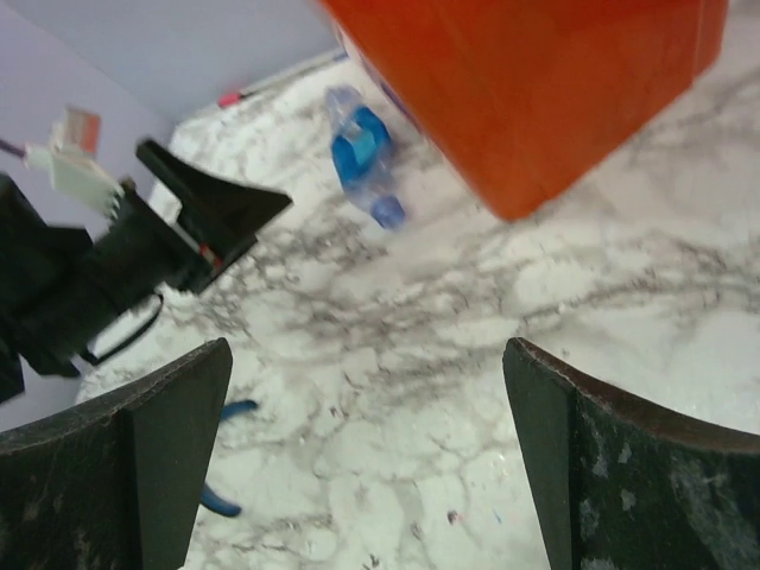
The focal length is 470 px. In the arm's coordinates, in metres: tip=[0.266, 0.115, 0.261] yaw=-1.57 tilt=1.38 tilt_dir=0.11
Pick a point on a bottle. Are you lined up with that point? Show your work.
Bottle: at (362, 145)
Going straight down, the gripper lands at: (558, 448)
Error right in the picture ≈ -0.149 m
Error up in the picture ≈ 0.341 m
Picture right, in the arm's axes = (cos(yaw), sin(yaw)) = (cos(-1.57), sin(-1.57)) = (0.001, -1.000)
Picture up, in the arm's axes = (-sin(yaw), cos(yaw)) = (1.000, 0.001)
Move = error right × picture right + error up × picture up = -0.149 × (0.001, -1.000) + 0.341 × (1.000, 0.001) = (0.341, 0.149) m
Target = tip + move = (0.266, 0.115) + (0.341, 0.149) = (0.607, 0.264) m
Length of the move = √(0.341² + 0.149²) = 0.372 m
Lined up (within 0.02 m)? 0.372 ≥ 0.02, so no
